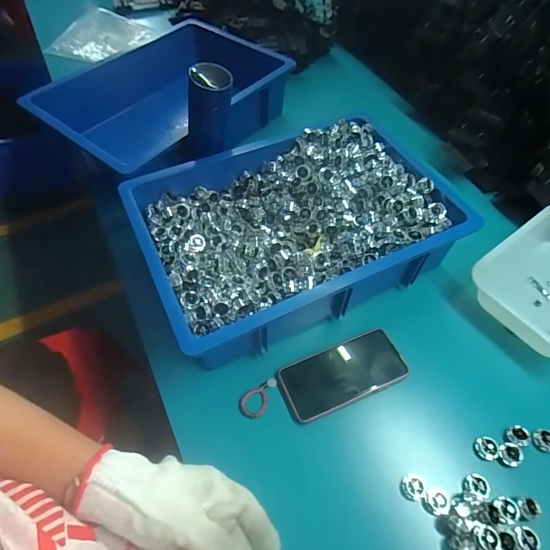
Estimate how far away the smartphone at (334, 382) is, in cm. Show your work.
Opposite edges: (284, 399), (397, 350)
Actual size across the line of sight: about 16.7 cm
Size in pixels = sqrt((397 - 284)^2 + (399 - 350)^2) = 123 px
Focal length: about 390 px
Depth = focal length * actual size / size in pixels = 390 * 16.7 / 123 = 53.0 cm
